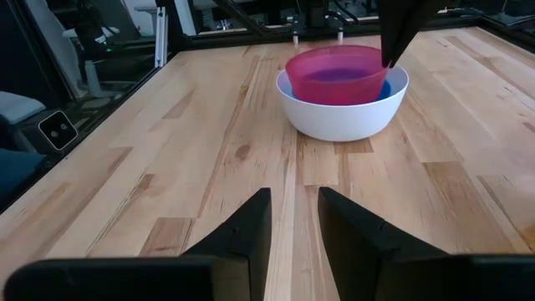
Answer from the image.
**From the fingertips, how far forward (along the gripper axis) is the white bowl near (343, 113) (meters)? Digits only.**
0.186

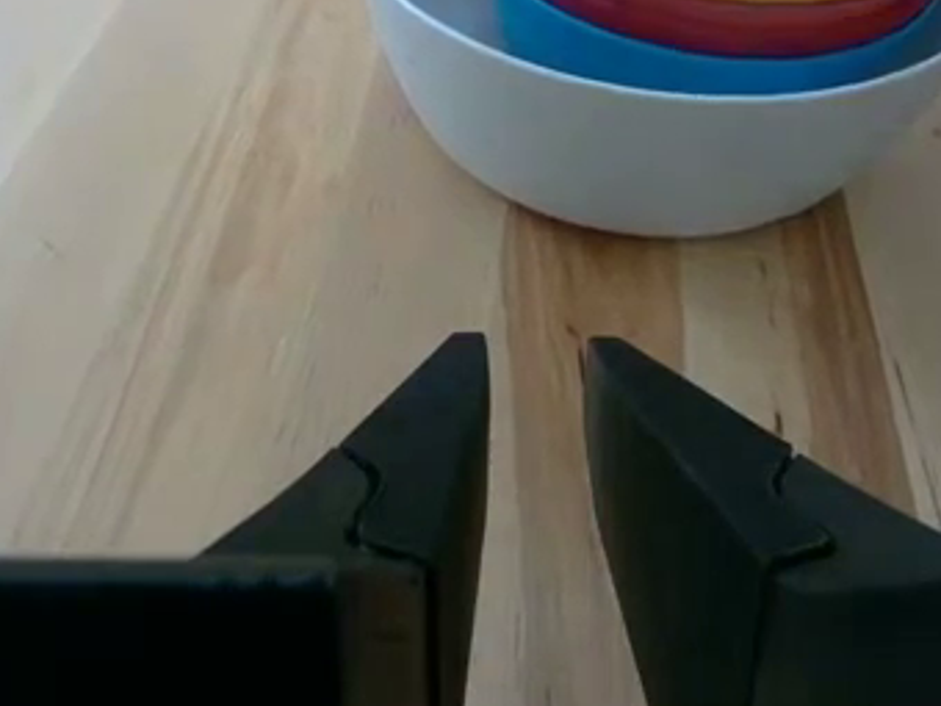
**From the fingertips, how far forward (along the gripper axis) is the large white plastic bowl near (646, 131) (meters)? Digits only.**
0.079

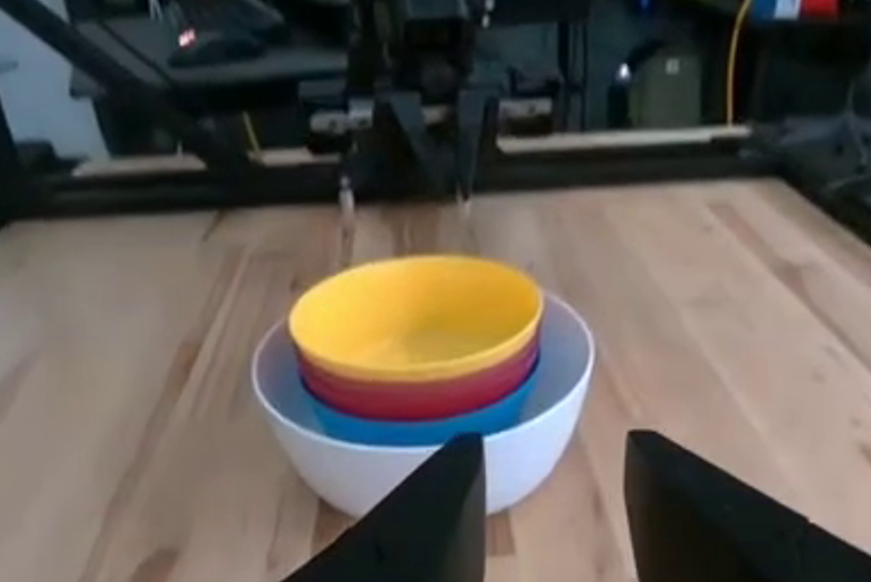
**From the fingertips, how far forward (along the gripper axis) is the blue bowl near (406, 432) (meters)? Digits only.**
0.181

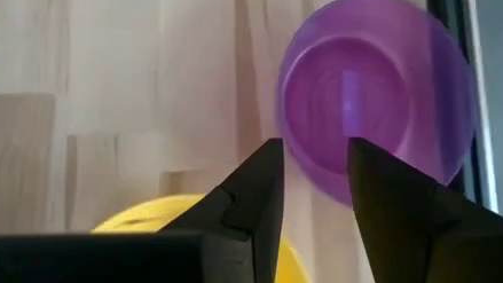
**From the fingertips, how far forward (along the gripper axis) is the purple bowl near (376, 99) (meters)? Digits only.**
0.135

